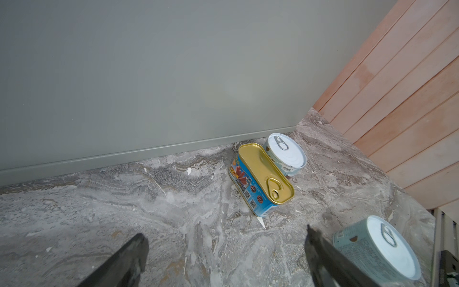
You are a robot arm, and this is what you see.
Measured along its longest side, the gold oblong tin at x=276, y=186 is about 101 millimeters.
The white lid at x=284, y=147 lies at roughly 285 millimeters from the camera.
